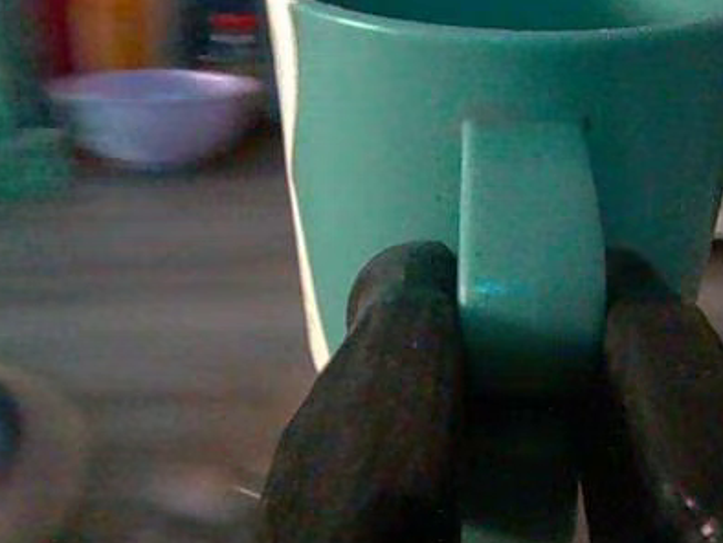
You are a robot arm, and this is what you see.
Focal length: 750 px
Measured from the camera, point [386, 144] sits behind point [525, 268] by 25 mm.
Along the camera's viewing axis, point [643, 404] is 63 mm out.
From the viewpoint of this photo, point [659, 210] is 103 mm away.
When point [687, 112] and point [597, 384] are compared by distance to the camera, the closer is point [597, 384].
Point [690, 107] sits 95 mm from the camera.
